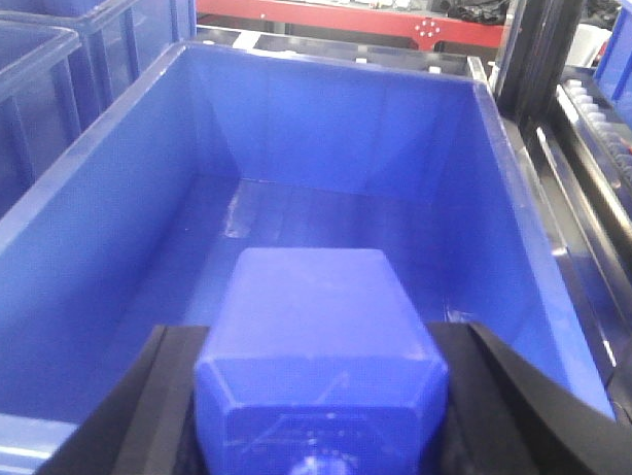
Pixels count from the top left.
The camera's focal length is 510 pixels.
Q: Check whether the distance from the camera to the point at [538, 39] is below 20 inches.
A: No
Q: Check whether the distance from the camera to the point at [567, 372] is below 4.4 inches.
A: No
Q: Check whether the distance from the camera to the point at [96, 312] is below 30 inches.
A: Yes
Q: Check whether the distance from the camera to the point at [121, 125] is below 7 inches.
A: No
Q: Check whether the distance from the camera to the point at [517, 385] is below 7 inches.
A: Yes
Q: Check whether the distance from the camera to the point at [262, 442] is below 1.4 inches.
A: No
